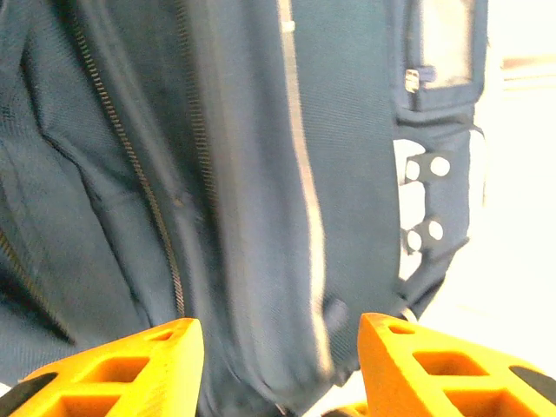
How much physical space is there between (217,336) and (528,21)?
0.782 metres

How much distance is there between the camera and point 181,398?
76 mm

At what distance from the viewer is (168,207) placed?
0.429ft

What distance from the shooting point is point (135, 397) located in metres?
0.057

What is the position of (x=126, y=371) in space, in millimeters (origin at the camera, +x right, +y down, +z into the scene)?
(-32, 36, 73)

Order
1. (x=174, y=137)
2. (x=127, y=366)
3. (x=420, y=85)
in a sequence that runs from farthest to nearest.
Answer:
(x=420, y=85), (x=174, y=137), (x=127, y=366)

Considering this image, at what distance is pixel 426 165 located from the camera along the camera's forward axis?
11.00 inches

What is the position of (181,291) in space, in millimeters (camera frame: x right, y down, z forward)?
(-39, 35, 141)

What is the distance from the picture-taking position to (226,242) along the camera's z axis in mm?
137

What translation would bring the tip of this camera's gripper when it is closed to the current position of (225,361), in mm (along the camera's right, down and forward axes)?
(-24, 38, 62)

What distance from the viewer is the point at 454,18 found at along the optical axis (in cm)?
28.0

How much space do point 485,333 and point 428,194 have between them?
1.739ft

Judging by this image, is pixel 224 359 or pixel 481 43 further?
pixel 481 43

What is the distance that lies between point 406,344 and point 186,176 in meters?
0.095

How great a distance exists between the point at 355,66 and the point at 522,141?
2.195 feet

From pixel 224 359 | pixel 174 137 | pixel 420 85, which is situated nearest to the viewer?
pixel 174 137

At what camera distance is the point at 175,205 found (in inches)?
5.16

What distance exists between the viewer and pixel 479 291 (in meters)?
0.676

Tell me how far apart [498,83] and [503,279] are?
383 mm

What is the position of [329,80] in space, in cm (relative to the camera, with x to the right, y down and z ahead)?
(2.9, -6.7, 17.9)

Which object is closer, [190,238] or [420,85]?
[190,238]

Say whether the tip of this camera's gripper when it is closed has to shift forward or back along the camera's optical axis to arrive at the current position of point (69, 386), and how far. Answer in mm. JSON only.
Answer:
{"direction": "back", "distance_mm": 34}

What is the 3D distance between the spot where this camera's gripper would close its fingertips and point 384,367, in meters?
0.032

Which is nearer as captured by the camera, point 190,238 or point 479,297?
point 190,238

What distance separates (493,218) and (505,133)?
18.2 centimetres

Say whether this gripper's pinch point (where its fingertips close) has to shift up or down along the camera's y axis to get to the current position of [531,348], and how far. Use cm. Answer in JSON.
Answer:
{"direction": "down", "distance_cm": 22.4}

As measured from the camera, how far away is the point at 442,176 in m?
0.296
